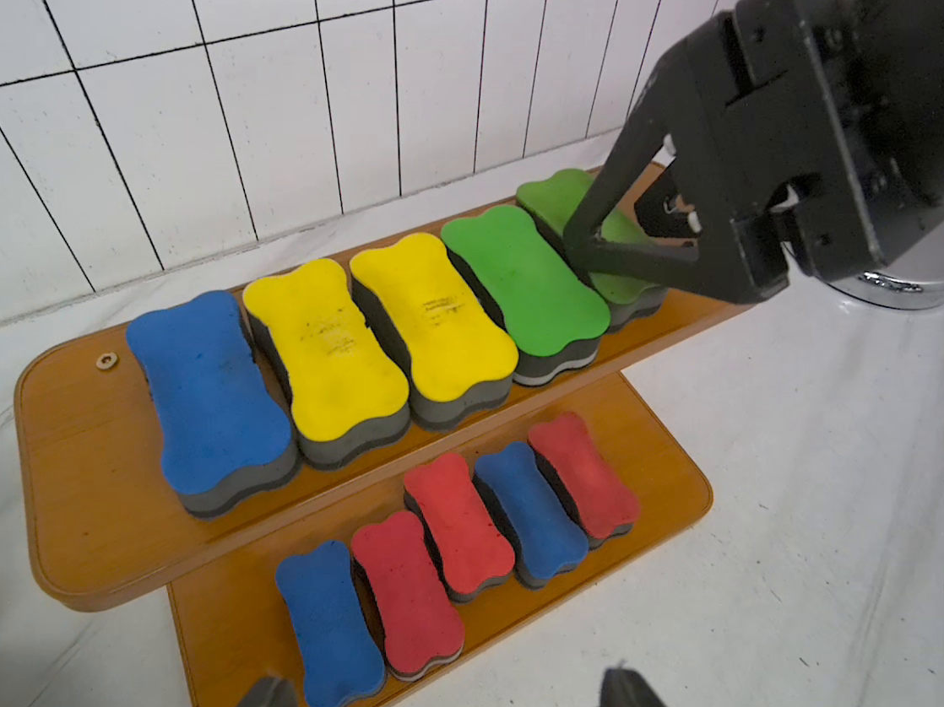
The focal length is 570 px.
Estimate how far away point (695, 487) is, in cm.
33.1
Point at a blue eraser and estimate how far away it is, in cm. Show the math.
Position in the image: (345, 674)
Endpoints: (296, 639), (364, 618)
Size in pixels = √((364 − 296)² + (639 − 618)²) = 71 px
True size ≈ 3.2 cm
Depth = focal length × true size ÷ size in pixels = 570 × 3.2 ÷ 71 = 25.7 cm
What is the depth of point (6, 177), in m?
0.364
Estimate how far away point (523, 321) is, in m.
0.196
